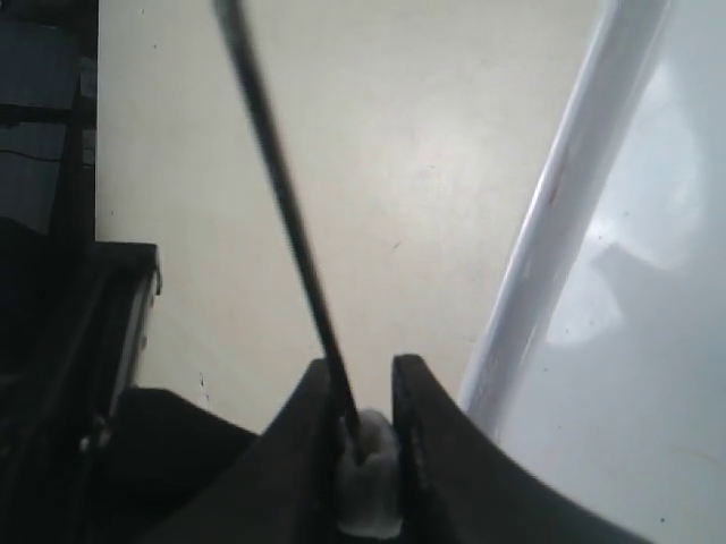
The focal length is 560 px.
Input: Estimate depth: the spot at pixel [209, 314]. Use cm. No need to be exact. Spell it out.
Output: forty-six centimetres
Input: what depth is the spot at pixel [625, 510] at
Use cm. No need to be exact. Spell it out.
Output: nineteen centimetres
Input: What's the range from the camera to the spot at pixel [597, 508] in cm? No need to be exact. Spell it out.
Output: nineteen centimetres
